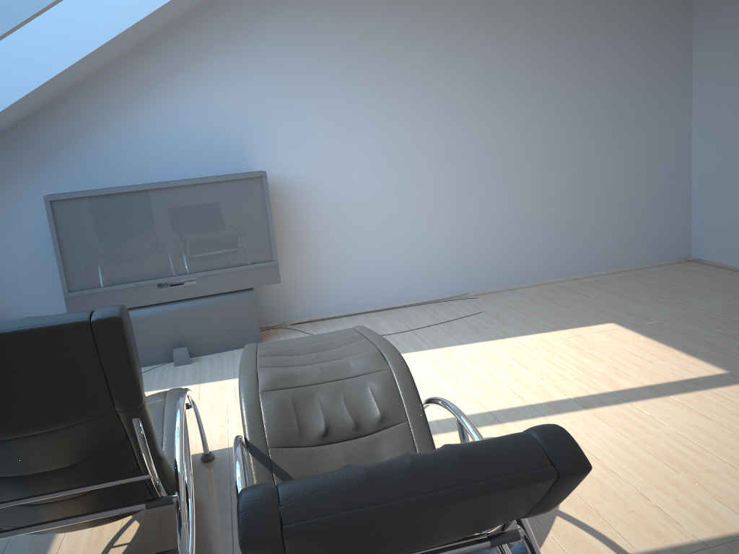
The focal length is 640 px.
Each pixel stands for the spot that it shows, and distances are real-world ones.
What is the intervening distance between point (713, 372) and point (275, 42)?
4.21 metres

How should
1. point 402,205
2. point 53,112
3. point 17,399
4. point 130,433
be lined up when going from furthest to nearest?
1. point 402,205
2. point 53,112
3. point 130,433
4. point 17,399

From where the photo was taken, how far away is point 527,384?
13.3 ft

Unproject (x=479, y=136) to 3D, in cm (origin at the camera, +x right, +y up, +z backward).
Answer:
(104, 133, -607)

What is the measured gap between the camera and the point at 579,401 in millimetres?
3752

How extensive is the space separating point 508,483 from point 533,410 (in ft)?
8.22

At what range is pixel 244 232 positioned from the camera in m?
5.32

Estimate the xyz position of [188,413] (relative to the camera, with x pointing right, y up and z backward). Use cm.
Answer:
(-117, -89, -416)

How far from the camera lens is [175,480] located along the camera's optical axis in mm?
2203

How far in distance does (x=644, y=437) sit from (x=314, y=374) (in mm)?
1773

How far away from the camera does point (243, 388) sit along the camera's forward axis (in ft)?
8.52

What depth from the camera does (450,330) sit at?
5.32 m

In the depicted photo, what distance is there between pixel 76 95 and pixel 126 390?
4229 mm

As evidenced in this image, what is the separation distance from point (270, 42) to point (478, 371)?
3.29 meters

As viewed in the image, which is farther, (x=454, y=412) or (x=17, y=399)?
(x=454, y=412)

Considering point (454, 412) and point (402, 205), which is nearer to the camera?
point (454, 412)

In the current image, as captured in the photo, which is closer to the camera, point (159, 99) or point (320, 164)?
point (159, 99)

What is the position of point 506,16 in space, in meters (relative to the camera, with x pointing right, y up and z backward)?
(1.27, 2.40, -5.91)

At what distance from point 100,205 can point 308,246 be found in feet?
5.92

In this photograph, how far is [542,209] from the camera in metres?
6.36

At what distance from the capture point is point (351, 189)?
19.3 ft

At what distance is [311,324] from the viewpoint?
5.94 meters

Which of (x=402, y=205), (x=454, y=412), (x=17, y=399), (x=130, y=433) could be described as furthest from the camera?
(x=402, y=205)
